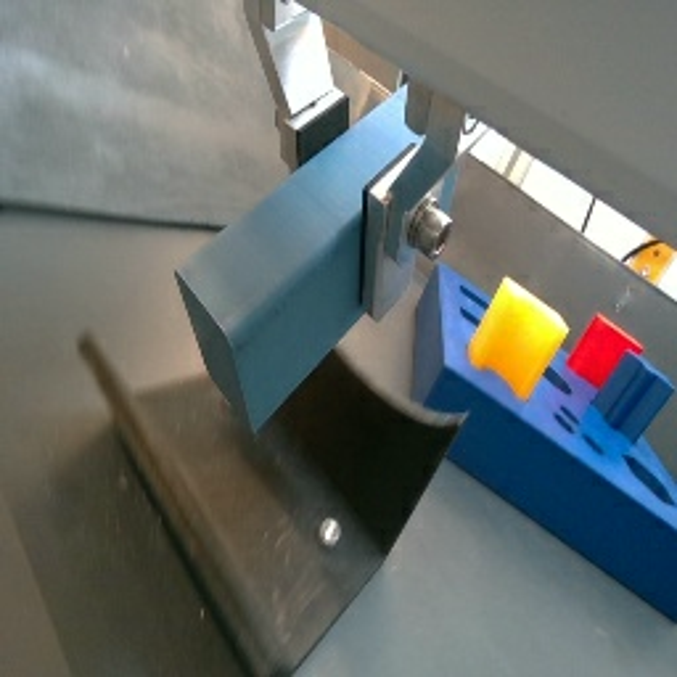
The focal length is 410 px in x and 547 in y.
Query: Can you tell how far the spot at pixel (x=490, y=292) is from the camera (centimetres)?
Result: I'd estimate 57.5 cm.
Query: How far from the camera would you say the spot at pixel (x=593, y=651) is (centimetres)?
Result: It's roughly 24.2 cm from the lens.
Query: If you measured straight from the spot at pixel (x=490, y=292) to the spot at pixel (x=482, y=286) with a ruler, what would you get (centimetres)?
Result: Estimated: 1.2 cm.
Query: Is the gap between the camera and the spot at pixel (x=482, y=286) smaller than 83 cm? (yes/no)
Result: yes
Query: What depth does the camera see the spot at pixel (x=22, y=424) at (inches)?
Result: Looks like 6.6 in.
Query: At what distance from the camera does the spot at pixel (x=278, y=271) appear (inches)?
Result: The spot at pixel (x=278, y=271) sits about 4.4 in away.
